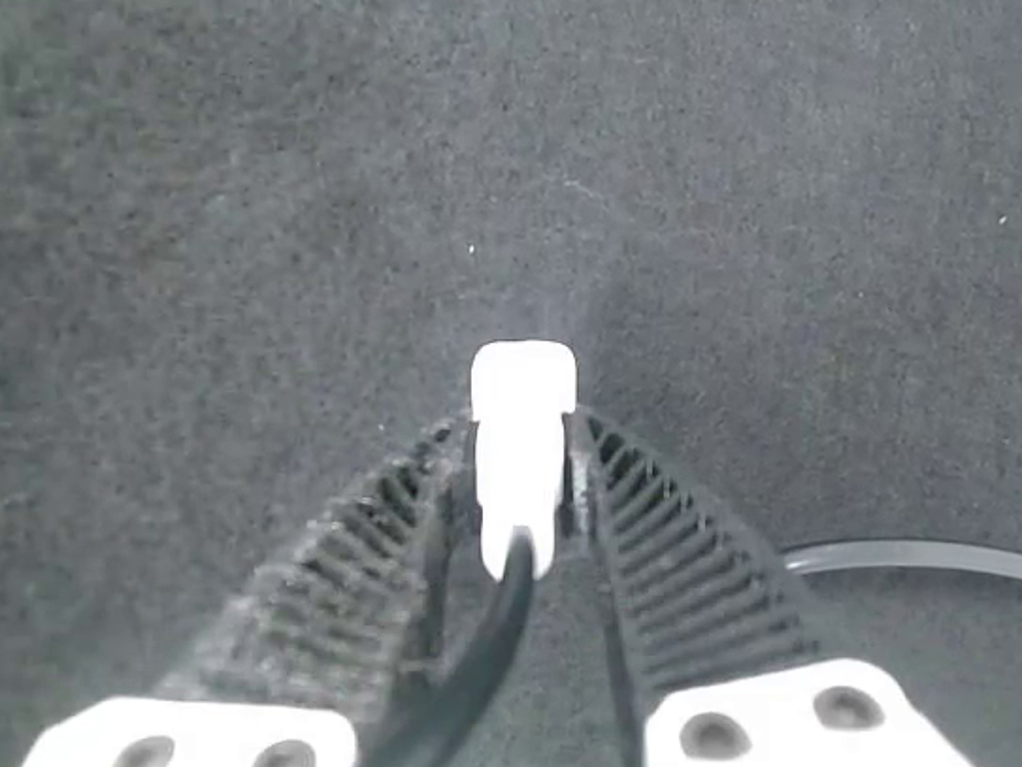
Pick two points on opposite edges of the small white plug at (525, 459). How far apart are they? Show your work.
Physical size ~ 1.3 cm
Edges: (476, 459), (562, 459)
Size in pixels = 562 - 476 = 86 px
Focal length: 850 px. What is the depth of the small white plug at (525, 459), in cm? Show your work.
Distance from the camera = focal length * physical size / size in pixels = 850 * 1.3 / 86 = 12.8 cm
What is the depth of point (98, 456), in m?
0.153
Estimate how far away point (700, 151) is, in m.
0.169
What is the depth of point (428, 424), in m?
0.160
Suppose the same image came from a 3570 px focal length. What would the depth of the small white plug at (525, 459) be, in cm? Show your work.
Distance from the camera = focal length * physical size / size in pixels = 3570 * 1.3 / 86 = 54.0 cm
